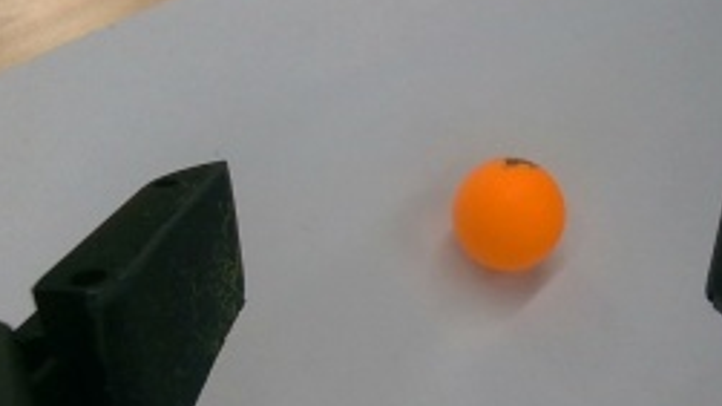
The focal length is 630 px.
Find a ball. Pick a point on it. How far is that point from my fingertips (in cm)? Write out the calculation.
Where the fingertips would meet: pixel (464, 226), depth ~ 10.8 cm
Ball: pixel (510, 214), depth ~ 20.8 cm
Ahead = object depth - fingertip depth = 20.8 - 10.8 = 10.0 cm
Right of the fingertips ~ 2.0 cm
Down from the fingertips ~ -0.8 cm
Distance = sqrt(ahead**2 + right**2 + down**2) = sqrt(10.0**2 + 2.0**2 + (-0.8)**2) = 10.2 cm
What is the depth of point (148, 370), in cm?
7.5
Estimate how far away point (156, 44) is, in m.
0.274
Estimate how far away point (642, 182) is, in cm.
26.6
